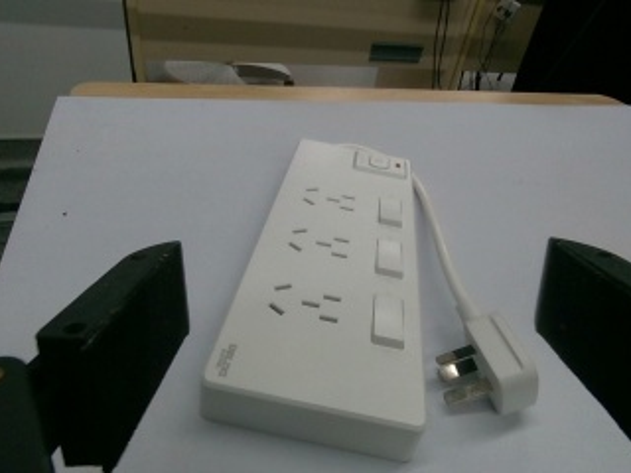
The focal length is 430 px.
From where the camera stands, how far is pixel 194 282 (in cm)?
23.0

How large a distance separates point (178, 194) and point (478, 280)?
20.3 cm

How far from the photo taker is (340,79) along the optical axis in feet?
7.067

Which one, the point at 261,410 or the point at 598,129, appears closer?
the point at 261,410

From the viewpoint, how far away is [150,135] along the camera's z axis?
0.349 m

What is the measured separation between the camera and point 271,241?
0.228 meters

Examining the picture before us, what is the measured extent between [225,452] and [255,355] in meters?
0.038

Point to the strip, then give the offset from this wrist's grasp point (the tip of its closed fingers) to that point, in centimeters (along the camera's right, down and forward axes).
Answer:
[332,296], offset (-0.2, 2.1, 8.9)

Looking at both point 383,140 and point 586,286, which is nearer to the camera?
point 586,286

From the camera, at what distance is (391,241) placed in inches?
9.44

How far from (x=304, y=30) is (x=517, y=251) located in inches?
52.74

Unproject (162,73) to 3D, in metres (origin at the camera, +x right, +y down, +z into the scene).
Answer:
(-0.656, -0.698, 1.830)

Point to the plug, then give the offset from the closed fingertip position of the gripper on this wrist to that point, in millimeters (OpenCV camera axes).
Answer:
(490, 365), offset (63, 46, 63)

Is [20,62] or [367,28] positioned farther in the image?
[367,28]

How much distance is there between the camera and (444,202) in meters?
0.332

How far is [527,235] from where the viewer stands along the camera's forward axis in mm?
310

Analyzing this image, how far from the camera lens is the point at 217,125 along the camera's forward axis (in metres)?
0.379

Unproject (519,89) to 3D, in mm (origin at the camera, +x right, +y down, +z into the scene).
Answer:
(736, -530, 1536)

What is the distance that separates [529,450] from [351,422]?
84 millimetres
